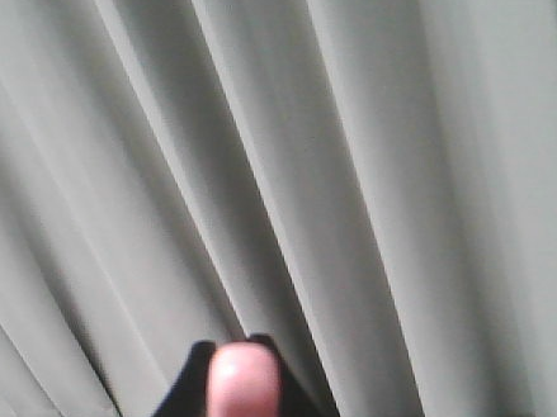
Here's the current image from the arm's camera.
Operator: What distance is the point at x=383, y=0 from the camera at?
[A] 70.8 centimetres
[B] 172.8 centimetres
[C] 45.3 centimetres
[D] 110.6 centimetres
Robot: C
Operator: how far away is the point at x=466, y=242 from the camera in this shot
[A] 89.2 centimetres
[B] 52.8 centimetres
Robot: B
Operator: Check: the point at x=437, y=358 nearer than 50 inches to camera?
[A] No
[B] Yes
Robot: B
